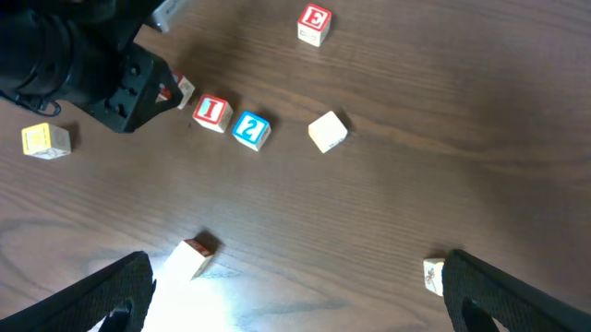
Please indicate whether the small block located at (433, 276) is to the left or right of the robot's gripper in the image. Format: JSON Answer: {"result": "right"}
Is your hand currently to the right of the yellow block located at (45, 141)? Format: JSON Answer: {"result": true}
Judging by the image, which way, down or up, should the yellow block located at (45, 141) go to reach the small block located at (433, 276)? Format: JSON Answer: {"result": "down"}
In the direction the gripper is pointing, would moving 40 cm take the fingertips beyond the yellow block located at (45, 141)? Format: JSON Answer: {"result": true}
